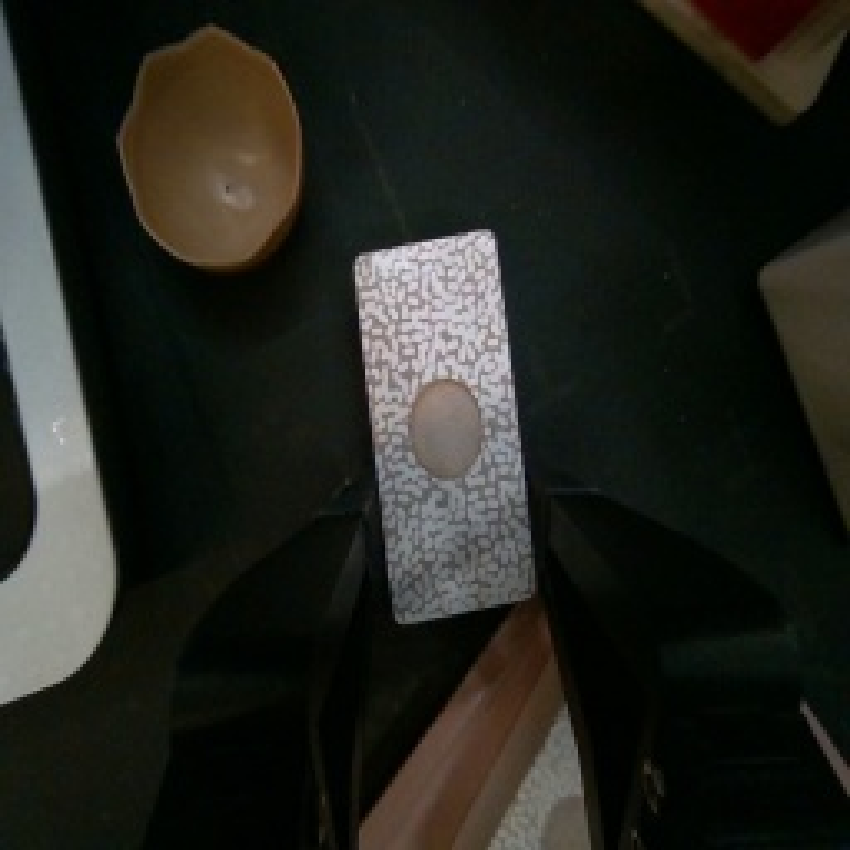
The tan bowl at <210, 151> lies, in relation to the rice packet, on the left side of it in the image.
The tan bowl at <210, 151> is the target; the vertical direction the rice packet needs to travel in the image is up.
